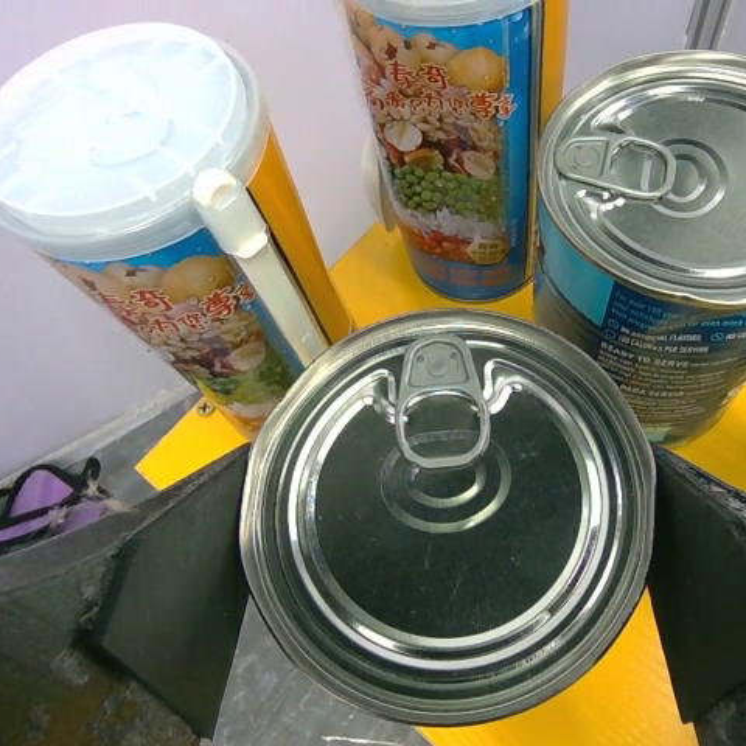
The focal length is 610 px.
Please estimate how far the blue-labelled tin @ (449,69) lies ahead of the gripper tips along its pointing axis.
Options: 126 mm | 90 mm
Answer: 90 mm
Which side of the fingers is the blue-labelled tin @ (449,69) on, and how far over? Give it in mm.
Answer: 1 mm to the right
